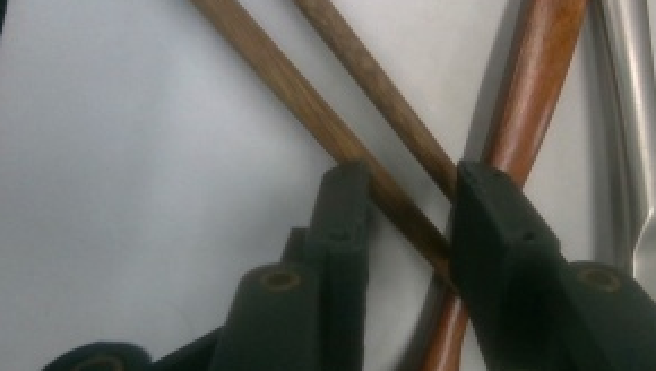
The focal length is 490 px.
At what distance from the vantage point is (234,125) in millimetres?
113

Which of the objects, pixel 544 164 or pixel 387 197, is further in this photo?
pixel 544 164

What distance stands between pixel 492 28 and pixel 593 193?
54 mm

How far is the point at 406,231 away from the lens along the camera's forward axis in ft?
0.344

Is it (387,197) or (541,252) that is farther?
(387,197)

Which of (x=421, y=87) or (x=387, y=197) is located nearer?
(x=387, y=197)

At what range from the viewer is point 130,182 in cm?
11.1

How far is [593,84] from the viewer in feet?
0.416

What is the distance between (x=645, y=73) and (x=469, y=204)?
75 mm

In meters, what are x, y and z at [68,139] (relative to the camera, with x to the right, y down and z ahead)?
(-0.054, -0.010, 0.107)

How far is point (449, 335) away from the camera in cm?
12.1

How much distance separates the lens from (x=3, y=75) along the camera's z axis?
4.10 inches

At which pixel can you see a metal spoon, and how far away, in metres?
[623, 66], 0.121 metres

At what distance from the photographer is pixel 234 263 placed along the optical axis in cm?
11.7

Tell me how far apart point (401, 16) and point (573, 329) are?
83 millimetres

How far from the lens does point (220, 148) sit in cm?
11.3

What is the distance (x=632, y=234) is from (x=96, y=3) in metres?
0.141

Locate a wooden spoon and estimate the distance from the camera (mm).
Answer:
(530, 66), 115 mm

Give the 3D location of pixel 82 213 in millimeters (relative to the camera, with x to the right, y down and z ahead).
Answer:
(-52, 6, 110)
